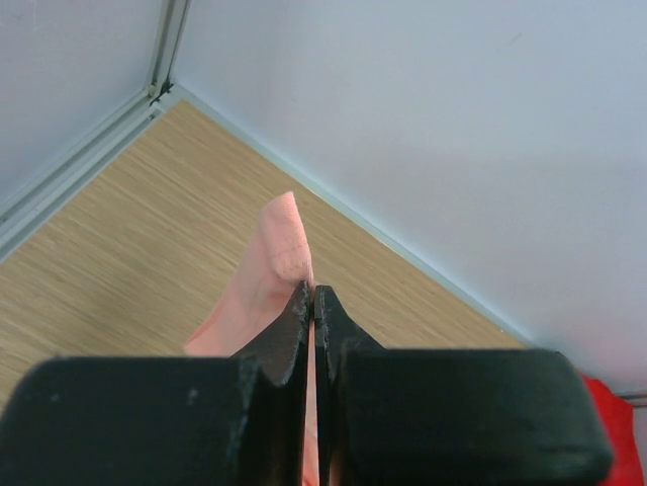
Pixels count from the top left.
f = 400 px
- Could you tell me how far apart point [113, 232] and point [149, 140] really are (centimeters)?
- 16.8 centimeters
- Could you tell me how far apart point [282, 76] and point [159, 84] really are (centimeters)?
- 22.8 centimeters
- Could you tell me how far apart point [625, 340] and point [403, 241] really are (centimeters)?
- 48.4 centimeters
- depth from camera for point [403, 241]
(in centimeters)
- 78.4 centimeters
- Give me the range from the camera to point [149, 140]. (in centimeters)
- 60.7 centimeters
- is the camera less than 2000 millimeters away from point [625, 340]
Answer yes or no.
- yes
